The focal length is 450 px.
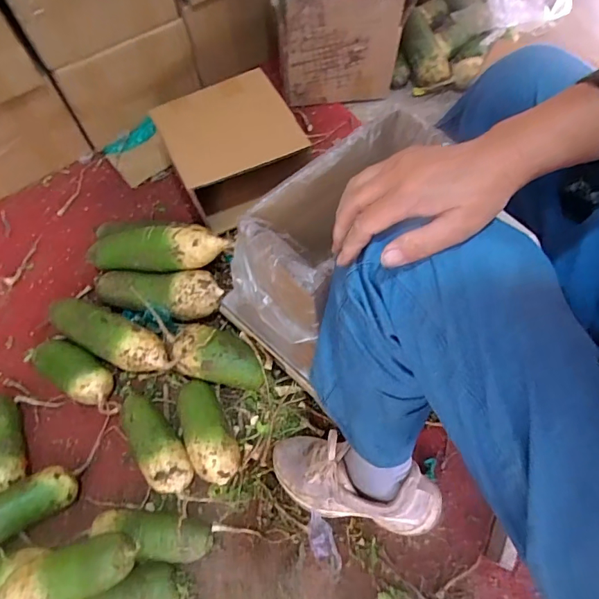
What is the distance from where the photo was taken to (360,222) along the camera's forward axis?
32.6 centimetres

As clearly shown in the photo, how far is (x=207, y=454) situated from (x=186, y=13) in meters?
0.89

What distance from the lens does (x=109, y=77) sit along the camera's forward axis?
97.6cm

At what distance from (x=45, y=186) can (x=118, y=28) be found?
1.262ft

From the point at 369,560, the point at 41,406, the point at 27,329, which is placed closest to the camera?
the point at 369,560

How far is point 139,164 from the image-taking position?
3.306 feet

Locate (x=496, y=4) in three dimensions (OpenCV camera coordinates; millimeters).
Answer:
(426, -640, 966)

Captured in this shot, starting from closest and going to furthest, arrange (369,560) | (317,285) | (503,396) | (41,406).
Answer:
(503,396) → (317,285) → (369,560) → (41,406)

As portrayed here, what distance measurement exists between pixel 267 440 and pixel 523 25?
102.6 cm

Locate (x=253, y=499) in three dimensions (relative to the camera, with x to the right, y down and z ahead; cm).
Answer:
(-7.0, 30.2, 67.3)

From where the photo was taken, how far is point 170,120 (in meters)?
0.89

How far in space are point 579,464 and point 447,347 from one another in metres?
0.11

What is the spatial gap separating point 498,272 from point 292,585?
0.54 meters

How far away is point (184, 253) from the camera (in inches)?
30.29

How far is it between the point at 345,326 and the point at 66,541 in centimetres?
56.6

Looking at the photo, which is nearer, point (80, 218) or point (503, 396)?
point (503, 396)

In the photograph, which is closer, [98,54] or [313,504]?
[313,504]

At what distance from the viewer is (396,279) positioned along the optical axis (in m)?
0.34

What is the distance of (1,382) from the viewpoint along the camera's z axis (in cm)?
79.5

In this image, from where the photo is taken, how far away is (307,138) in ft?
3.28

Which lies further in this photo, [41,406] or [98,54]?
[98,54]

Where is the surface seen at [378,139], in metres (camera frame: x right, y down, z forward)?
(0.098, -0.200, 0.554)

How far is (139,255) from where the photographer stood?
0.80 metres
